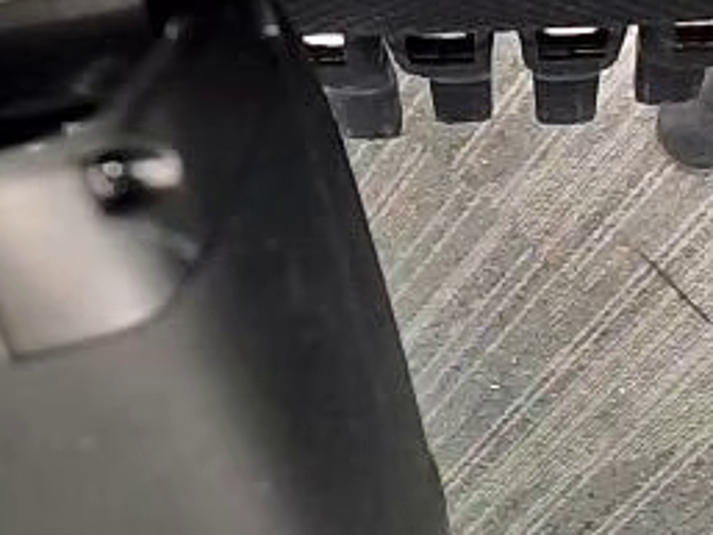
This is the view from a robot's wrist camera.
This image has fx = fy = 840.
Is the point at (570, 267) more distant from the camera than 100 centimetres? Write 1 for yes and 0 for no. 0
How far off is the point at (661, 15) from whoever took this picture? Close to 8.5 centimetres.
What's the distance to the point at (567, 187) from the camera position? Around 60.6 centimetres.
